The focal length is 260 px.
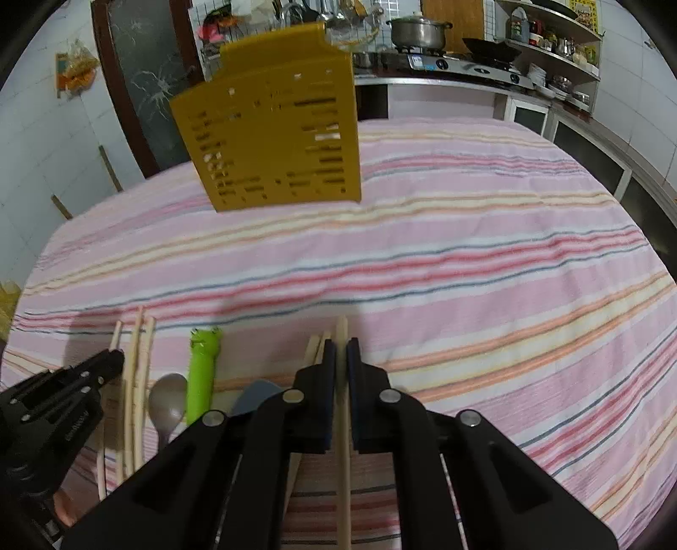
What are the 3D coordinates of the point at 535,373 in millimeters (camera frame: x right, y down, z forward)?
(114, 56, 112)

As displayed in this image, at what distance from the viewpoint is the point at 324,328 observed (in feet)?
0.48

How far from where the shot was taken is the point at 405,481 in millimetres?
42

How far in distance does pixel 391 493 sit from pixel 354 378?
0.07m

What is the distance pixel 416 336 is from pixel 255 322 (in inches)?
3.78

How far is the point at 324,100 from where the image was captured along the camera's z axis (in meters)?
0.16

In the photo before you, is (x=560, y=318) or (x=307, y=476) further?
(x=560, y=318)

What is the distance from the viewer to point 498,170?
0.24 metres

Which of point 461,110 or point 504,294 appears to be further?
point 461,110

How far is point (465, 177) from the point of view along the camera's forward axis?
0.23 meters

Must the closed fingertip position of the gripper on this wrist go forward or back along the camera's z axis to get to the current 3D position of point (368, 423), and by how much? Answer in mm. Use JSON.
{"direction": "back", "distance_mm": 64}

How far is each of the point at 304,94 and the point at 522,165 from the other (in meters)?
0.27

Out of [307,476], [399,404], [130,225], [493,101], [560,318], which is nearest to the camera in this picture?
[399,404]

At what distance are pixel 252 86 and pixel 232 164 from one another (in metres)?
0.08

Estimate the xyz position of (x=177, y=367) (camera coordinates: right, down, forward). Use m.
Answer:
(-0.105, 0.058, 0.138)

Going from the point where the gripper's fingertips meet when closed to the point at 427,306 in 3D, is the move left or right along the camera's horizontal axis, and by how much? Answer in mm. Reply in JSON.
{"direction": "right", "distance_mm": 51}

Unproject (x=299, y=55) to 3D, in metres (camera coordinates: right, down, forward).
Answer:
(-0.038, -0.210, 0.177)

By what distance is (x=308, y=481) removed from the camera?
9.6 centimetres

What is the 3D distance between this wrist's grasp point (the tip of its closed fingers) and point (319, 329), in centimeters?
2.3

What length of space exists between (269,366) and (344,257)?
8.7cm

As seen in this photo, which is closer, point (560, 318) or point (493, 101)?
point (560, 318)

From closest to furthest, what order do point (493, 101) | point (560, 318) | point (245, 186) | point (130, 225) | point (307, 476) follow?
1. point (307, 476)
2. point (560, 318)
3. point (245, 186)
4. point (130, 225)
5. point (493, 101)

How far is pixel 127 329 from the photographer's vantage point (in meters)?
0.16

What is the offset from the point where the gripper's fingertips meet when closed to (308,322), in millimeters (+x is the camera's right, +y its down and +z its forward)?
(-19, -10, 21)

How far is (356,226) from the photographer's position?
199 millimetres

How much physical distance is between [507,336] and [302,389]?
0.402 ft

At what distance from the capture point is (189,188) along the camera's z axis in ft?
0.92
